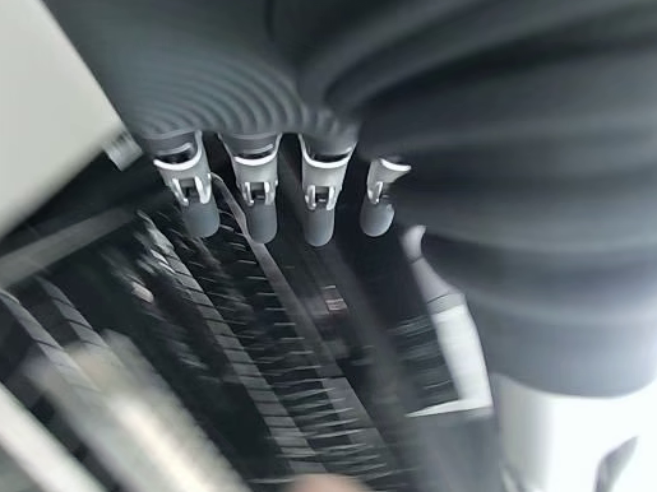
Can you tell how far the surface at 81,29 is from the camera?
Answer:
0.074 m
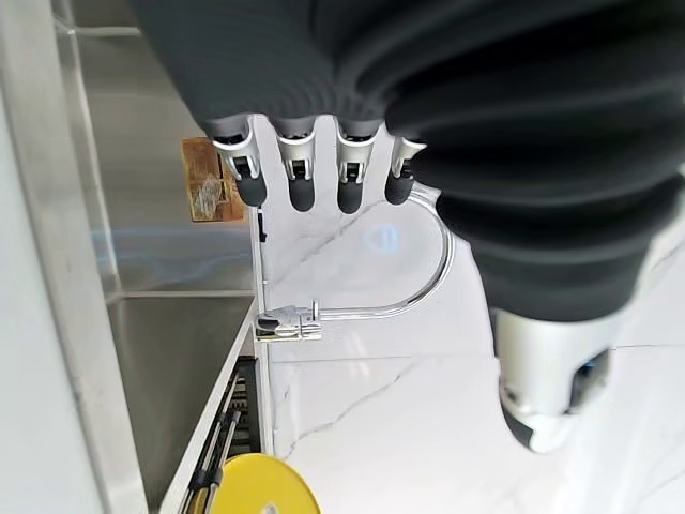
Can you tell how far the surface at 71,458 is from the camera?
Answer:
0.103 m
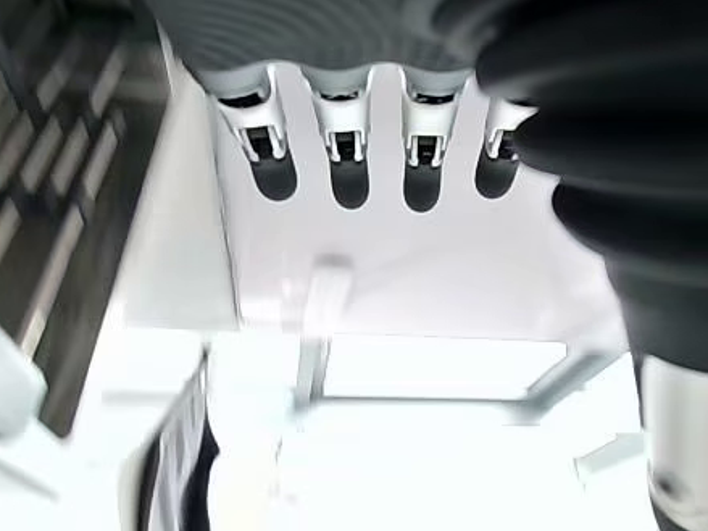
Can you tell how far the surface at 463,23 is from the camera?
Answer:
0.063 m
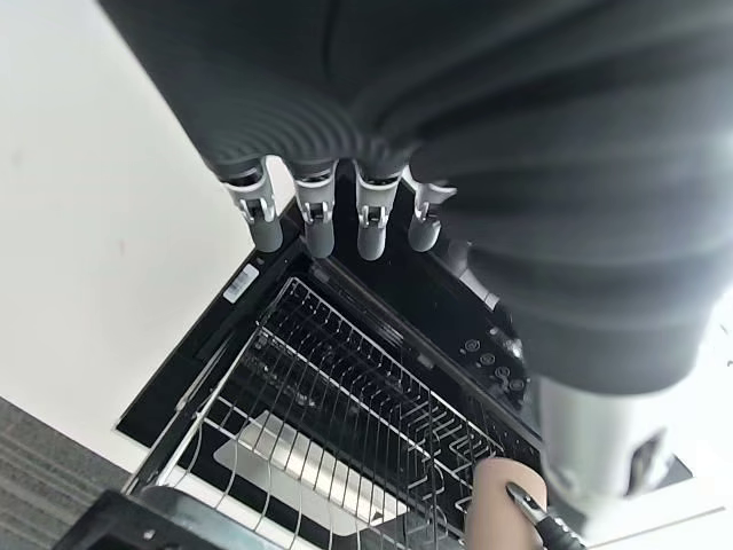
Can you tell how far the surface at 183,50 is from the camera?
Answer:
0.067 m
